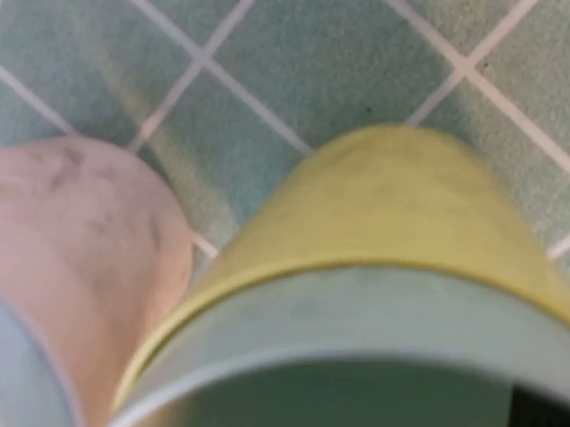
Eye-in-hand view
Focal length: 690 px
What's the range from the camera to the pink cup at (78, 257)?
12.9cm.
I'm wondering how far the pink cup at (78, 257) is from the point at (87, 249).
0.4cm.
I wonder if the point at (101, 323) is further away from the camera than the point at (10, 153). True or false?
False.
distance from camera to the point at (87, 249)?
13.4cm.
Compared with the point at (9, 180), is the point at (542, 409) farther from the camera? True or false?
False.
